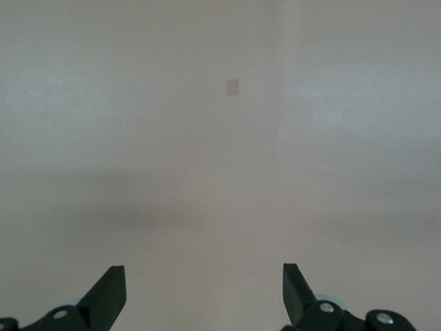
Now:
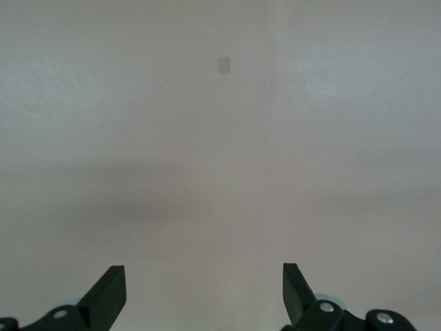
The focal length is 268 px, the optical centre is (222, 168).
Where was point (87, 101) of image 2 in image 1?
[94, 113]
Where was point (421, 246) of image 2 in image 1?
[420, 280]
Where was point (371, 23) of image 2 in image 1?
[377, 57]
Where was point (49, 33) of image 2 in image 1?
[62, 45]
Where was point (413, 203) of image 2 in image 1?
[413, 235]
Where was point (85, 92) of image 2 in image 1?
[93, 104]
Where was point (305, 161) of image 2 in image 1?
[307, 186]
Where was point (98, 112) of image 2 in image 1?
[104, 125]
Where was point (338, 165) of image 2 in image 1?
[340, 193]
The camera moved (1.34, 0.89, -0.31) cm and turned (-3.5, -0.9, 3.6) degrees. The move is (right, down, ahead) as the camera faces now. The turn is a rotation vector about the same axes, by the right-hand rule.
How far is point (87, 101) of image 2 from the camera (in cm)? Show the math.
Same point in image 1: (94, 113)
Lens distortion: small
Without the rotation = (94, 113) rotated by (3.5, 0.9, -3.6) degrees = (94, 104)
Shift in x = 94 − 87 = 7 px, too small to triangulate
Depth ≈ 52.7 cm
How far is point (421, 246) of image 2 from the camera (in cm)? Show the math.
Same point in image 1: (420, 280)
Lens distortion: small
Without the rotation = (420, 280) rotated by (3.5, 0.9, -3.6) degrees = (428, 250)
Shift in x = 428 − 421 = 7 px, too small to triangulate
Depth ≈ 59.2 cm
